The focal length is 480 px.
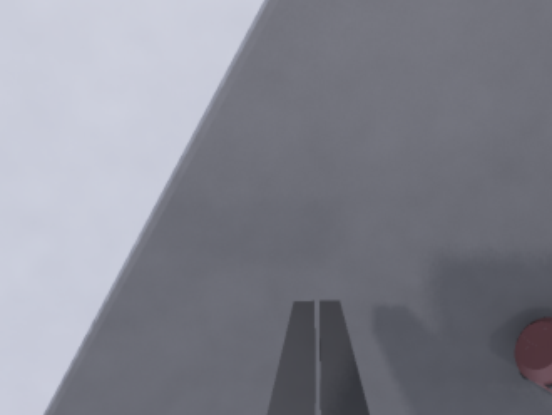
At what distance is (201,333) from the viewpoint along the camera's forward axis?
6.97 inches

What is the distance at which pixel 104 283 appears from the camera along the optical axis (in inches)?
46.80

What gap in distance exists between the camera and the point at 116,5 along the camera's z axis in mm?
872

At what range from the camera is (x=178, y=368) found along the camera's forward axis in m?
0.186

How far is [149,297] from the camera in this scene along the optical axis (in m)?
0.168

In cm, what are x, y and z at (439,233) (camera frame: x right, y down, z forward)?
(5.4, 0.9, 15.5)

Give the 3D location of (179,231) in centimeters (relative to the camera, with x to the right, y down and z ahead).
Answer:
(-3.0, 0.8, 15.5)

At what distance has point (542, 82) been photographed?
0.425 ft

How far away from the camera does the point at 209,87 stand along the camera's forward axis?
0.945 metres

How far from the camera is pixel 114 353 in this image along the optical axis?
18.2 cm

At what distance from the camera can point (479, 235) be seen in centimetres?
15.5
